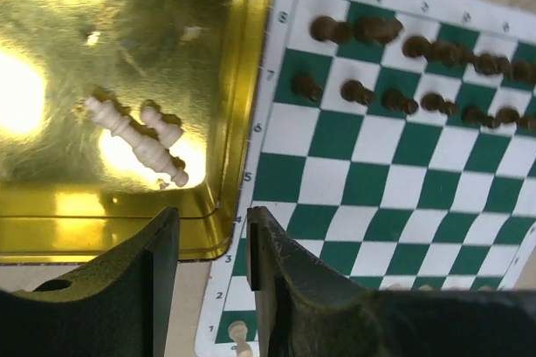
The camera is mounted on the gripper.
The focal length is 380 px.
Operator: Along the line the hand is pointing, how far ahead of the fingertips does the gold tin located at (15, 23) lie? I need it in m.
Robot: 0.107 m
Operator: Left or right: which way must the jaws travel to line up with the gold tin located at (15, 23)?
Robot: Left
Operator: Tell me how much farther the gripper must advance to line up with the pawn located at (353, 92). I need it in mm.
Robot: 120 mm
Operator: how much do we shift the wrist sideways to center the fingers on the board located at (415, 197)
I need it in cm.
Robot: Right 15.9 cm
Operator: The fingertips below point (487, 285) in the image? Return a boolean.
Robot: False
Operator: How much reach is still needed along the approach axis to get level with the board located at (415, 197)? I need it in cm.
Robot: 10.3 cm
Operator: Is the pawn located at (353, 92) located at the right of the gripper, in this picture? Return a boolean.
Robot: True
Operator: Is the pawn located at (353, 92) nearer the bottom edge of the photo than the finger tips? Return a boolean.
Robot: False
